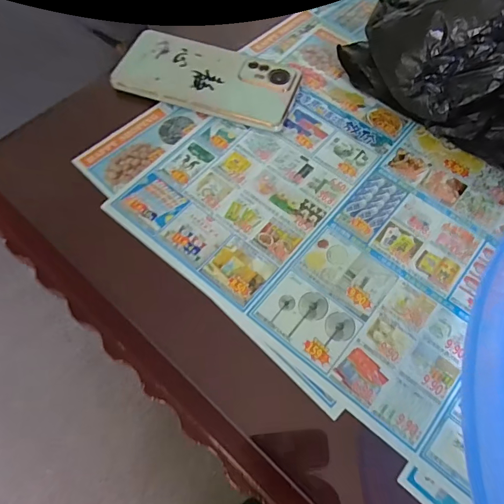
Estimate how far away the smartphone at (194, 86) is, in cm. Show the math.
Opposite edges: (124, 56), (292, 102)
Real size across the line of sight ≈ 16.1 cm
Size in the image = √((292 − 124)² + (102 − 56)²) = 174 px
Focal length ≈ 420 px
Distance from the camera = focal length × real size / size in the image = 420 × 16.1 / 174 = 38.9 cm
